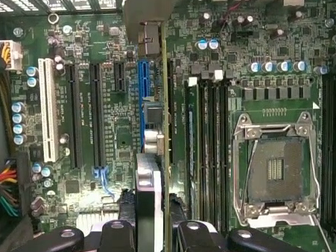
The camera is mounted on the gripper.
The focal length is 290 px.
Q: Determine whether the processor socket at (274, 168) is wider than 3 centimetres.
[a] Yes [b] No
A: [a] Yes
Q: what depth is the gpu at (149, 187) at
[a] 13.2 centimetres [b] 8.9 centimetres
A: [a] 13.2 centimetres
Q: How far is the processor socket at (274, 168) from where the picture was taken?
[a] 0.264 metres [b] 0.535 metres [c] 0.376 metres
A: [a] 0.264 metres
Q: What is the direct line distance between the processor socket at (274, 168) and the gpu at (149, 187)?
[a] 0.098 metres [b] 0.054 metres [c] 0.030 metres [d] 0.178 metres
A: [d] 0.178 metres
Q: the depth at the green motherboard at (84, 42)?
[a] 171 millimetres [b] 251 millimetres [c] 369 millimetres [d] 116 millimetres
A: [b] 251 millimetres
